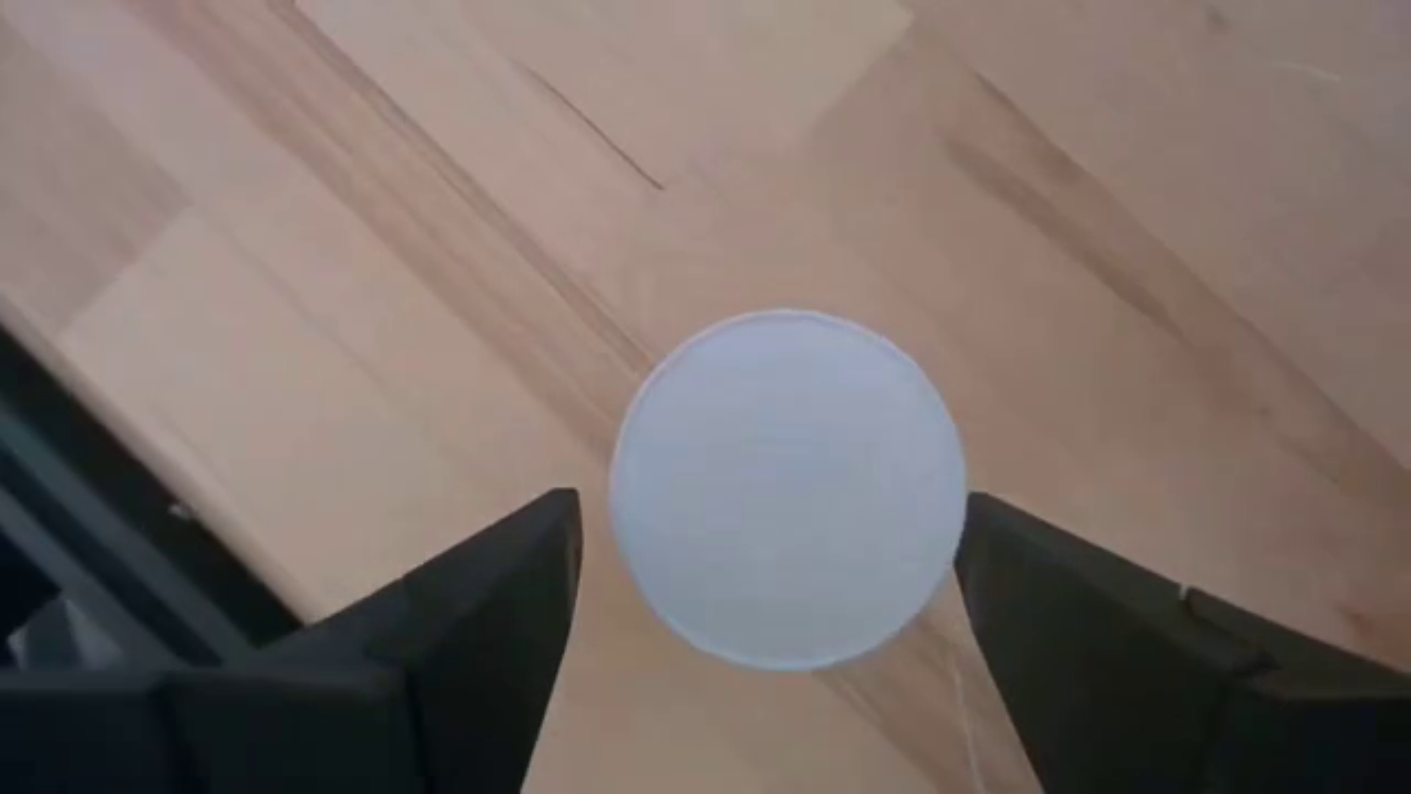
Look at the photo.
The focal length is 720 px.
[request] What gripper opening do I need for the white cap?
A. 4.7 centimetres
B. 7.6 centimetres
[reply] A
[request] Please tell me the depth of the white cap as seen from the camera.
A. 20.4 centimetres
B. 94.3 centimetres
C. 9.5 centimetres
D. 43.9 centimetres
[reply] C
